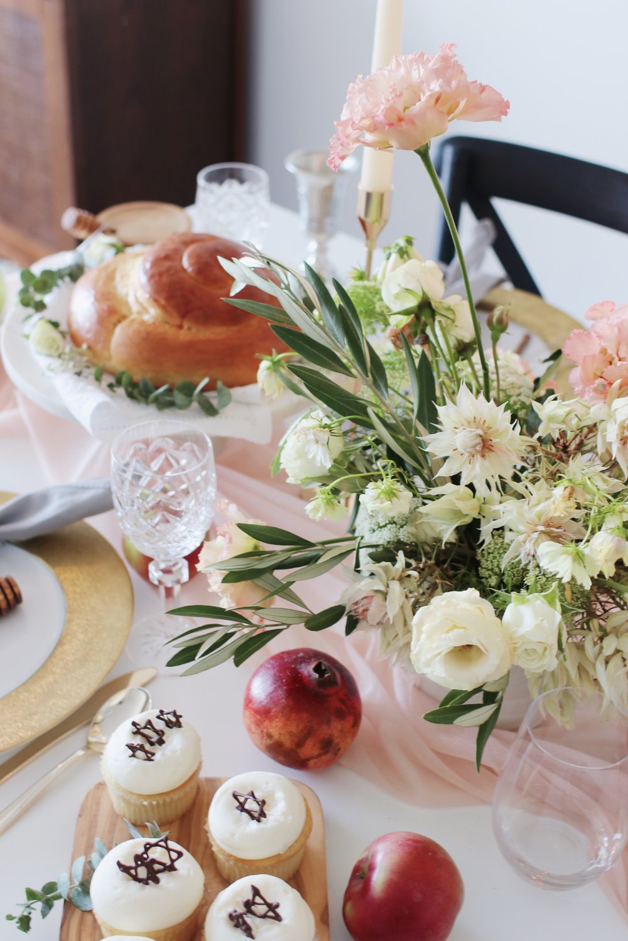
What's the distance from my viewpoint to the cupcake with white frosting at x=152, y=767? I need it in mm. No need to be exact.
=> 817 mm
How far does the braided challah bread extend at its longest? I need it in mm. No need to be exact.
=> 190 mm
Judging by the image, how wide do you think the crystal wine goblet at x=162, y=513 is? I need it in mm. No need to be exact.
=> 68 mm
